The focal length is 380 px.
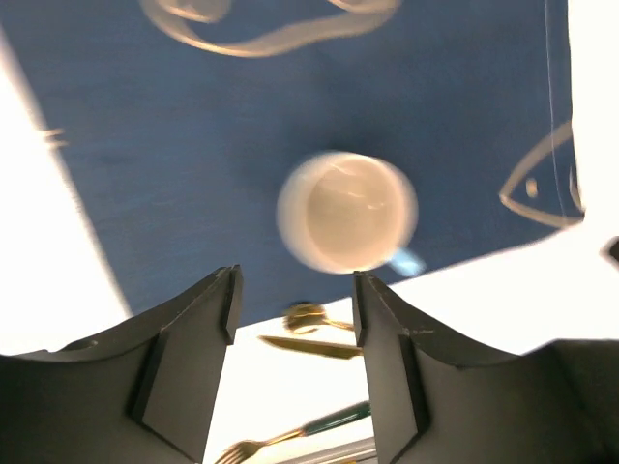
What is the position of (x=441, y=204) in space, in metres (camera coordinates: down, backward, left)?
(-0.030, -0.364, -0.127)

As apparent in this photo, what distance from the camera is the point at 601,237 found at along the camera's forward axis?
0.389 meters

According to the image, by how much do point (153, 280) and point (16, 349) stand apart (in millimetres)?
156

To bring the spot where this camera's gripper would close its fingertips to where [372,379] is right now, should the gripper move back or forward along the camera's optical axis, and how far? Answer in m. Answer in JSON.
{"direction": "back", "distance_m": 0.033}

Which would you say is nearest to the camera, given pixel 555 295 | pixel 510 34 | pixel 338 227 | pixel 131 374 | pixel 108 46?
pixel 131 374

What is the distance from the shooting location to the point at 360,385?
0.415 m

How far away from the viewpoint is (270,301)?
0.376m

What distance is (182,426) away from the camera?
0.093 metres

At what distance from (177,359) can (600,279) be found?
46.6cm

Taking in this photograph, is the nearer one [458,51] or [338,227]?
[338,227]

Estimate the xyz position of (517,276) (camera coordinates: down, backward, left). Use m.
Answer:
(0.043, -0.394, -0.218)

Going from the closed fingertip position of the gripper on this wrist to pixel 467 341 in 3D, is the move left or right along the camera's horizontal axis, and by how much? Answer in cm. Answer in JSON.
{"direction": "right", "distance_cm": 4.0}

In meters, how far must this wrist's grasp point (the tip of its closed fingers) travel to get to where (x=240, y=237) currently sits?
0.216

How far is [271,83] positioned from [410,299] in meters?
0.248

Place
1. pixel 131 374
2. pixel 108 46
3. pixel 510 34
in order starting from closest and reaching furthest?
pixel 131 374 → pixel 108 46 → pixel 510 34

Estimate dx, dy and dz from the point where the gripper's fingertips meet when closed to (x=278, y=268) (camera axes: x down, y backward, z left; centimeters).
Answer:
(1.5, -21.8, 2.4)

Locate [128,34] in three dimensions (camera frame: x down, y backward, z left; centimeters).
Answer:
(-16.3, -30.4, 14.7)

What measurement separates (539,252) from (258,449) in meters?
0.372

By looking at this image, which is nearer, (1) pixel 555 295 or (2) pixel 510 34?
(2) pixel 510 34

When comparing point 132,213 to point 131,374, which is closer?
point 131,374

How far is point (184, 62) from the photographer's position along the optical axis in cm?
31.3

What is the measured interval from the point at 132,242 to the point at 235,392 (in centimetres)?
19.1

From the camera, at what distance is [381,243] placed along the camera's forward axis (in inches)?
10.61

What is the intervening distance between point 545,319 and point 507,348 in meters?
0.052

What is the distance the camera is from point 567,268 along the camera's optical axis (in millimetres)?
396

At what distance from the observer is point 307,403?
0.416 metres

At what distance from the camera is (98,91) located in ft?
1.029
